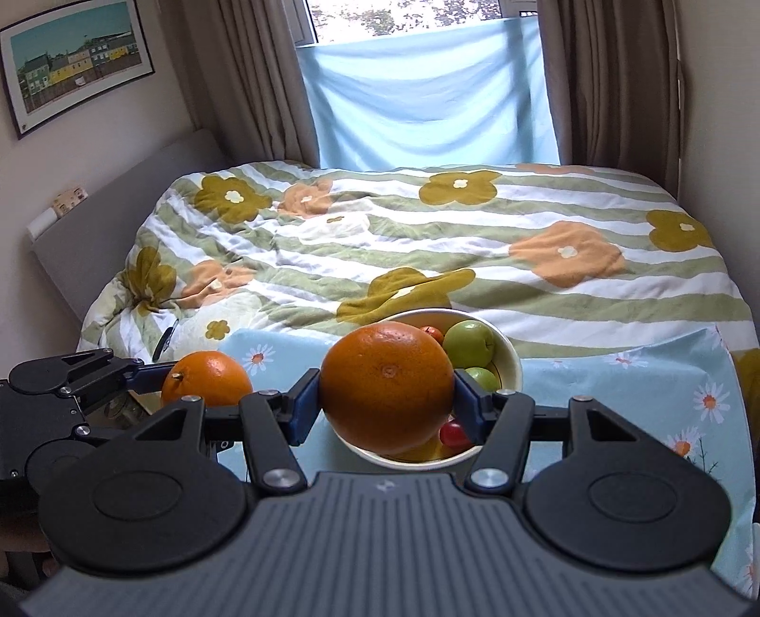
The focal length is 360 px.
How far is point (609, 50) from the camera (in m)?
0.865
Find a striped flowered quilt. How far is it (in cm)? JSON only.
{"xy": [574, 260], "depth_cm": 73.3}
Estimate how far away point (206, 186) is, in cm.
122.8
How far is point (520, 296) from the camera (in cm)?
69.0
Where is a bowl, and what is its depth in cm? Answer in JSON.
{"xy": [508, 367], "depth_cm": 34.0}
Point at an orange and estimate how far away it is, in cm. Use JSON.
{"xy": [386, 380], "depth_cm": 11.5}
